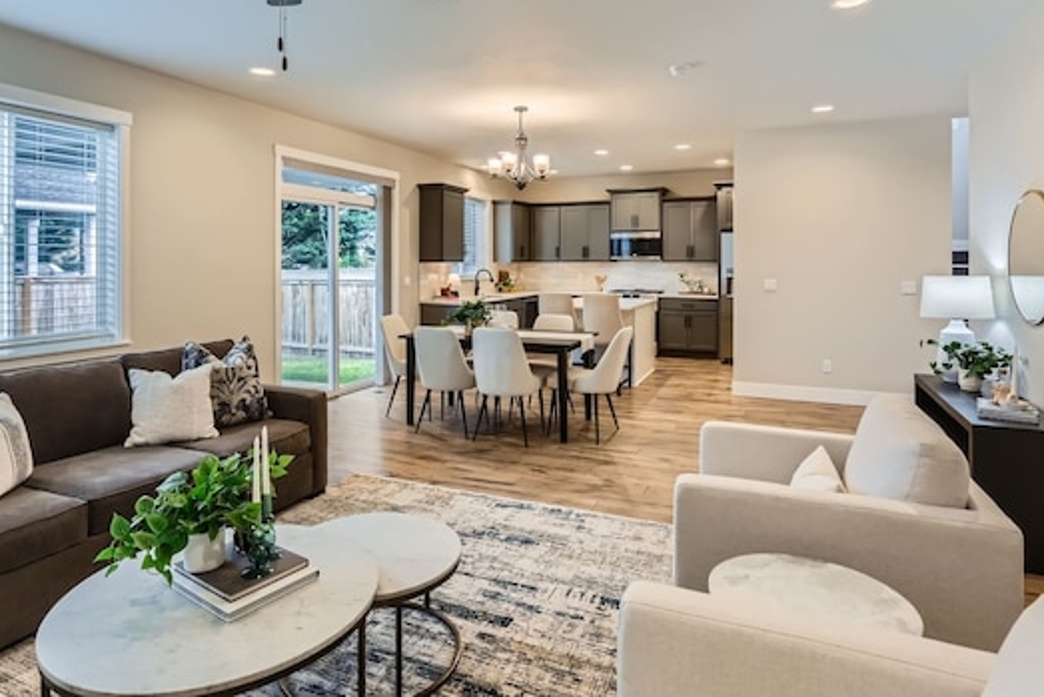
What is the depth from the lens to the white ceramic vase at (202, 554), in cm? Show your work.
Edges: (181, 552), (227, 552)
Actual size across the line of sight ≈ 12.8 cm
Apparent size = 227 − 181 = 46 px
Focal length ≈ 610 px
Distance = focal length × actual size ÷ apparent size = 610 × 12.8 ÷ 46 = 169.7 cm
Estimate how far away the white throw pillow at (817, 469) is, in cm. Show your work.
Edges: (789, 484), (844, 484)
Actual size across the line of sight ≈ 19.9 cm
Apparent size = 844 − 789 = 55 px
Distance = focal length × actual size ÷ apparent size = 610 × 19.9 ÷ 55 = 220.7 cm
